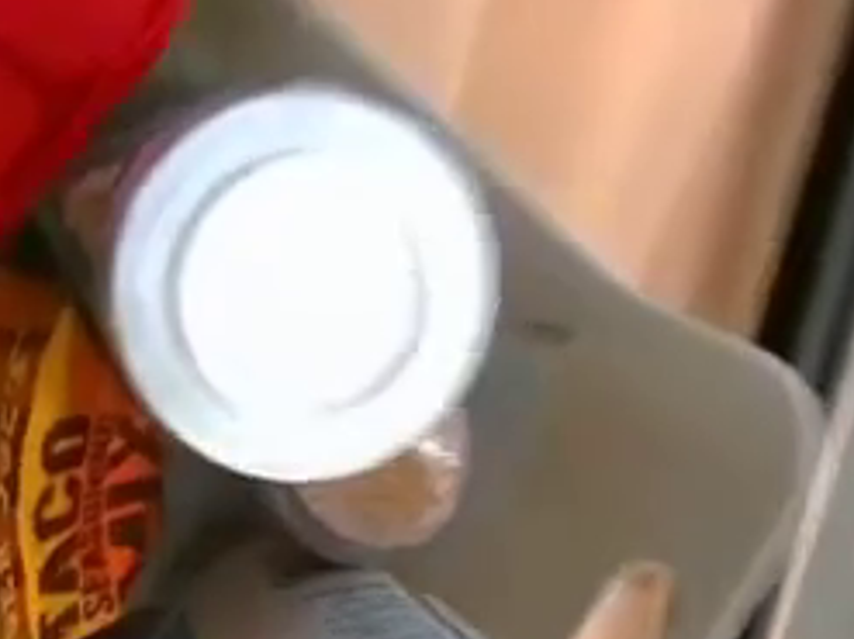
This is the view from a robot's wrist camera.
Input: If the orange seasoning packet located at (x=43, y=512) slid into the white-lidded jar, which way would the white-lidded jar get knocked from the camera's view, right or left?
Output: Right.
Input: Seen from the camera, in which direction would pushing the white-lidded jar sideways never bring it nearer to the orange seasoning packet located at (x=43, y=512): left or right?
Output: Right.
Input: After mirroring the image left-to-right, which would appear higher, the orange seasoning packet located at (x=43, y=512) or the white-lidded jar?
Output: The white-lidded jar.
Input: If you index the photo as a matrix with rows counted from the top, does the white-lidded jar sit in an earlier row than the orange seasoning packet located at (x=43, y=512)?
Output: Yes.
